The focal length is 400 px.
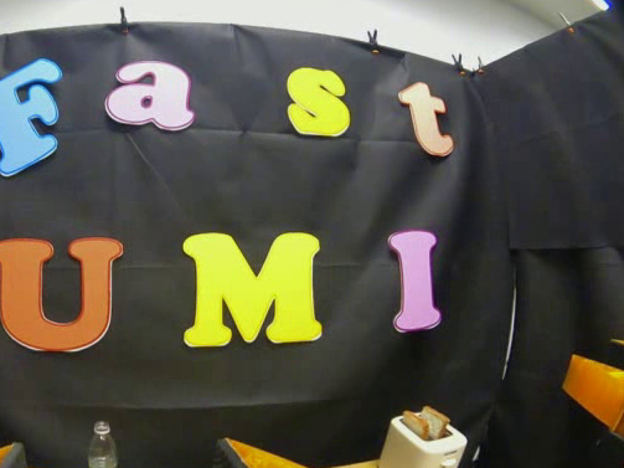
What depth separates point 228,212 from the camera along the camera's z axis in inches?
30.52

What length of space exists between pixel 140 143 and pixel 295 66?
43.9 cm

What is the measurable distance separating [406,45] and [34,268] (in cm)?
126.1

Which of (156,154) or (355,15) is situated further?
(355,15)

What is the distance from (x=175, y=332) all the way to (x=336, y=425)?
459mm

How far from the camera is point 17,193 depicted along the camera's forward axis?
609mm

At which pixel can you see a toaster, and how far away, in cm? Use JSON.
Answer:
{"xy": [419, 453], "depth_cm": 63.8}

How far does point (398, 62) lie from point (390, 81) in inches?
4.11

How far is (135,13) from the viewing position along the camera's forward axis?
0.81m

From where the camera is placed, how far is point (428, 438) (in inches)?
27.23

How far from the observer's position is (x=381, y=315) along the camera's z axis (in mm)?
889

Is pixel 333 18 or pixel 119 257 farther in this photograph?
pixel 333 18

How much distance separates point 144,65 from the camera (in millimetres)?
749

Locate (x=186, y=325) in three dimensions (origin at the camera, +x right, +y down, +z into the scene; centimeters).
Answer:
(-23.6, 20.2, 71.6)

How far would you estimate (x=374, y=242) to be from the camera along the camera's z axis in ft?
2.99

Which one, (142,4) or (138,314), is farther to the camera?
(142,4)

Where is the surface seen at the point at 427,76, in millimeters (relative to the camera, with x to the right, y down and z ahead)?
(394, -511, 1072)

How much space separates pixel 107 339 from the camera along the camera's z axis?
0.64m

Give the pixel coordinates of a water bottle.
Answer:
(102, 459)
